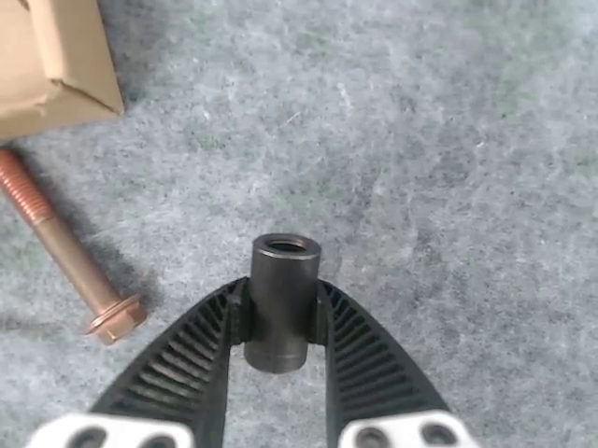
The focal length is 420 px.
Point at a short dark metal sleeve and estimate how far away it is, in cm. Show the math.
Location: (285, 260)
Endpoints: (274, 373), (288, 234)
Size in pixels = sqrt((288 - 274)^2 + (373 - 234)^2) = 140 px
Real size: about 4.0 cm
Distance from the camera = focal length * real size / size in pixels = 420 * 4.0 / 140 = 12.0 cm
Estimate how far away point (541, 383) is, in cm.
15.3
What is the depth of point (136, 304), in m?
0.144
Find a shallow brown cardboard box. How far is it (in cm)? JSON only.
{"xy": [57, 72], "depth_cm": 10.4}
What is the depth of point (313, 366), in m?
0.153
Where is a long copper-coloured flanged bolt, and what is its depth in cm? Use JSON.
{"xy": [119, 316], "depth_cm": 13.9}
